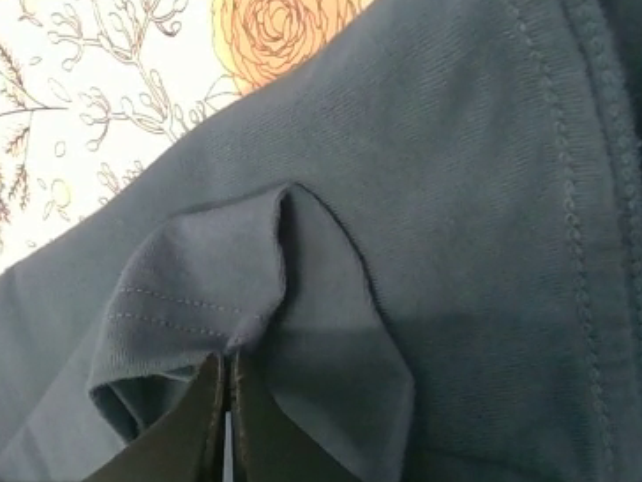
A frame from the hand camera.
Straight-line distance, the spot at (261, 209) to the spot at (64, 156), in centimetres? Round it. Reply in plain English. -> Close to 9 centimeters.
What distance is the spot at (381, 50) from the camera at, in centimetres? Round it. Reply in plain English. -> The spot at (381, 50) sits about 12 centimeters away.
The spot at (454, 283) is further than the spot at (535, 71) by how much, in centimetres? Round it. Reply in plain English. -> Just about 2 centimeters.
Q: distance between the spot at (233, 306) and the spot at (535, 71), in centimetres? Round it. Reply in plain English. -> Looks like 8 centimeters.
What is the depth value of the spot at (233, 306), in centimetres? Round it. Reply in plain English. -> Roughly 15 centimeters.
